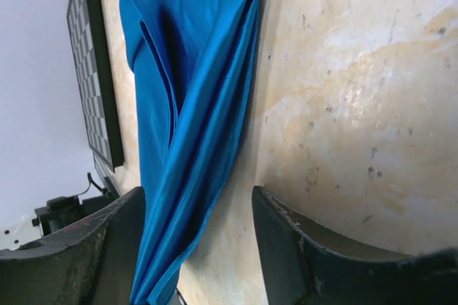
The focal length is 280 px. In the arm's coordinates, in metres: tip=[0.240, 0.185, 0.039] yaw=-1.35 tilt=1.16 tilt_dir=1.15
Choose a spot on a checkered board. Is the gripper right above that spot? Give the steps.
Checkered board: pixel (85, 15)
Where the gripper would land: (242, 182)
Gap right in the image ≈ -0.368 m
Gap up in the image ≈ 0.147 m
Image right, in the arm's axes = (cos(yaw), sin(yaw)) = (cos(-1.35), sin(-1.35)) = (0.219, -0.976)
Image up, in the arm's axes = (-sin(yaw), cos(yaw)) = (0.976, 0.219)
Move = gap right × image right + gap up × image up = -0.368 × (0.219, -0.976) + 0.147 × (0.976, 0.219) = (0.063, 0.391) m
Target = tip + move = (0.240, 0.185) + (0.063, 0.391) = (0.303, 0.576) m
Length of the move = √(0.063² + 0.391²) = 0.396 m
Lined up (within 0.02 m)? 0.396 ≥ 0.02, so no
